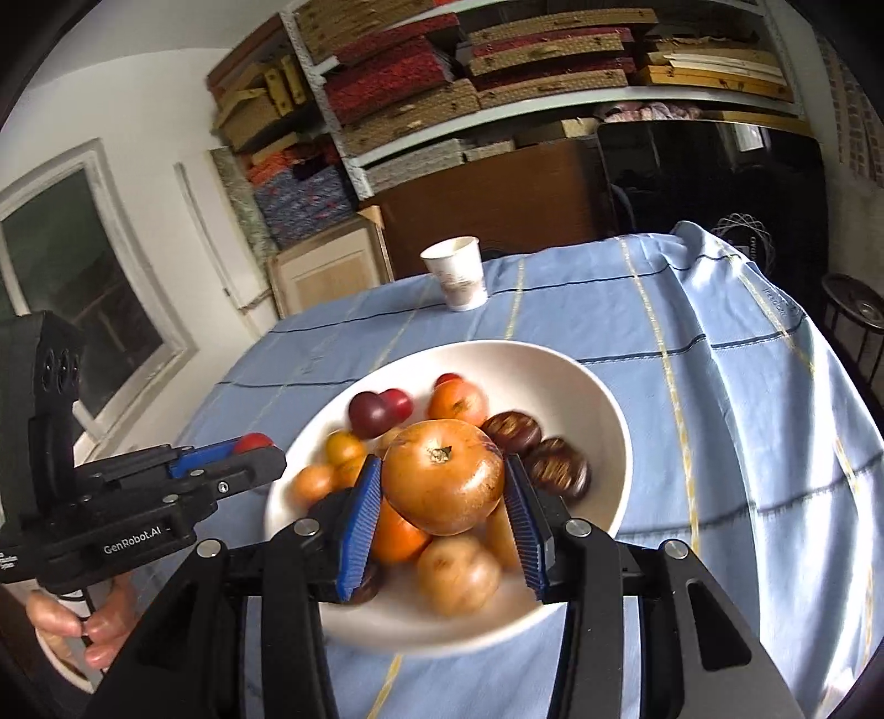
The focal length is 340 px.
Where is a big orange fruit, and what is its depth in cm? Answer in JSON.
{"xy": [445, 482], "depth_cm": 10.7}
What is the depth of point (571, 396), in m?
0.23
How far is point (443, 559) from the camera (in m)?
0.15
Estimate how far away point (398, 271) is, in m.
1.33
